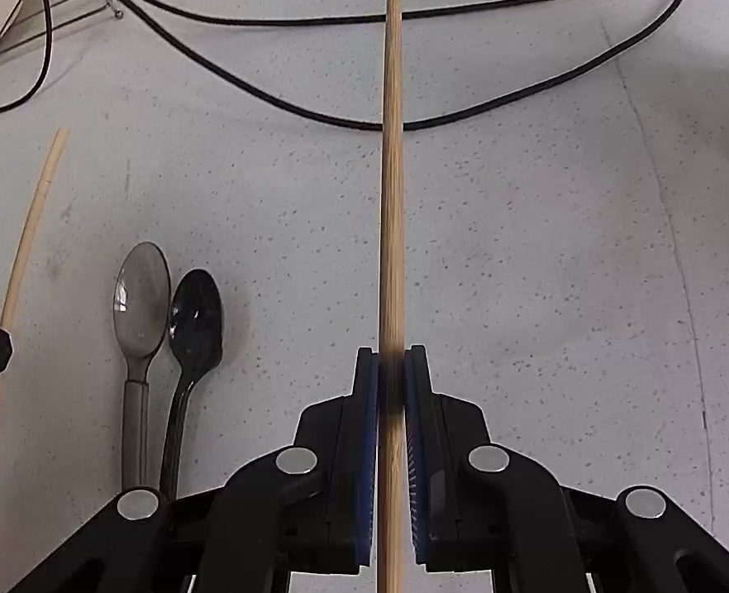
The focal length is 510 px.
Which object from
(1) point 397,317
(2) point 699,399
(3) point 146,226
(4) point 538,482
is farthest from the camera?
(3) point 146,226

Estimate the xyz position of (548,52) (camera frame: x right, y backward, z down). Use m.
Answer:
(0.090, -0.216, -0.118)

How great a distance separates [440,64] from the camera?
223 millimetres

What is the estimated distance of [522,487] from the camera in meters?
0.074

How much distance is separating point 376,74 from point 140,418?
19.0 cm

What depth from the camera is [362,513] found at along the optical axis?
77 millimetres

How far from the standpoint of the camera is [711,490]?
15.6 centimetres

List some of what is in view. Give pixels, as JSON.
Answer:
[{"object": "pale chopstick", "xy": [17, 279]}]

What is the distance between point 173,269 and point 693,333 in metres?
0.224

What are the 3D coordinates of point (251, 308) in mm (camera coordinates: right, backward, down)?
(-47, -207, 6)

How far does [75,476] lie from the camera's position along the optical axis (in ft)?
0.657

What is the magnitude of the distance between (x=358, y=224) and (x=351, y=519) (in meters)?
0.149

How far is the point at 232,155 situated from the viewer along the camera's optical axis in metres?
0.229

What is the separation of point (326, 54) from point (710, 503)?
27.1cm

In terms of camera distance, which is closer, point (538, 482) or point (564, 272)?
point (538, 482)

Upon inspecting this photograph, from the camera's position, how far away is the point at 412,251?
202 mm

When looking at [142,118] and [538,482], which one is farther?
[142,118]

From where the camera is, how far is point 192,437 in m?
0.196
